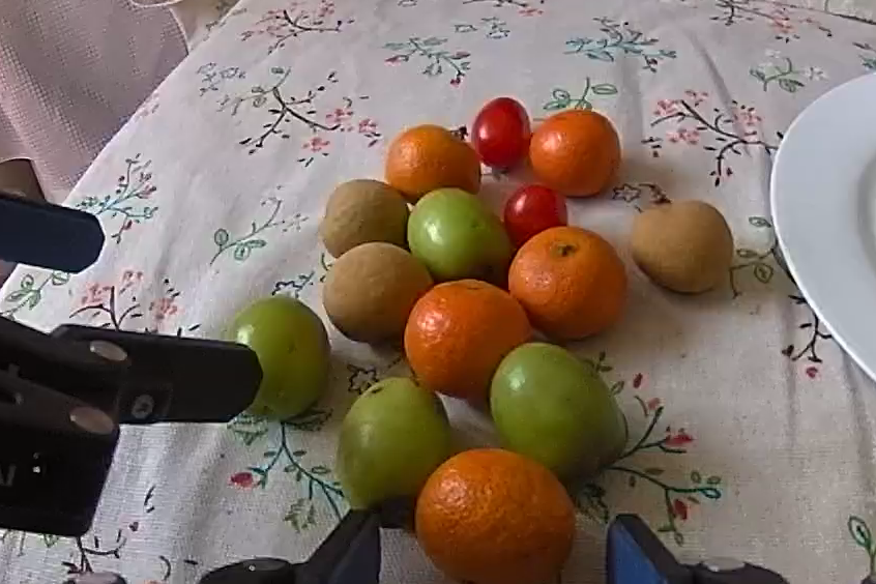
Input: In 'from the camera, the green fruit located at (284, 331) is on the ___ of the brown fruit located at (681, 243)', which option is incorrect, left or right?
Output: Right
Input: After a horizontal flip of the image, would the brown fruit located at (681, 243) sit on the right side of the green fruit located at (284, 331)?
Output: No
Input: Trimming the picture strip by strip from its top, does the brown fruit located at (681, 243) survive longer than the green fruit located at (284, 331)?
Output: No
